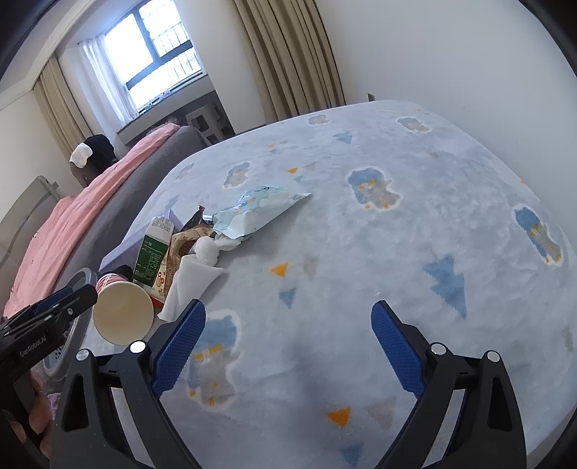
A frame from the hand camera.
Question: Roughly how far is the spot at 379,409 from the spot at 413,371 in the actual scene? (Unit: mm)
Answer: That's roughly 68mm.

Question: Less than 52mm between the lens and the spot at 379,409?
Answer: No

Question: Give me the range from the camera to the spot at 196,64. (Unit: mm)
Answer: About 1920mm from the camera.

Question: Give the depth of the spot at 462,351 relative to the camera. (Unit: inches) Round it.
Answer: It's 4in away.

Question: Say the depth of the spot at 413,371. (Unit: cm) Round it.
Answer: The depth is 6cm.

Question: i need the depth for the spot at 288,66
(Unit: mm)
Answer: Its depth is about 1362mm.

